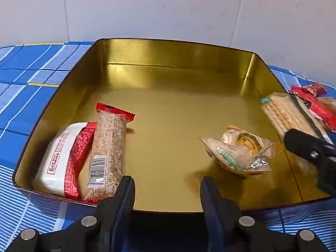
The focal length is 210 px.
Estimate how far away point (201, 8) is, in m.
0.389
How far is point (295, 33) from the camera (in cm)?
39.3
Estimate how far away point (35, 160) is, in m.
0.165
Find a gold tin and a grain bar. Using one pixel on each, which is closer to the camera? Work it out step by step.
Gold tin: at (172, 48), depth ~ 33.1 cm
Grain bar: at (107, 156), depth ~ 17.5 cm
Compare the depths: 17.5 < 33.1
Closer to the camera: grain bar
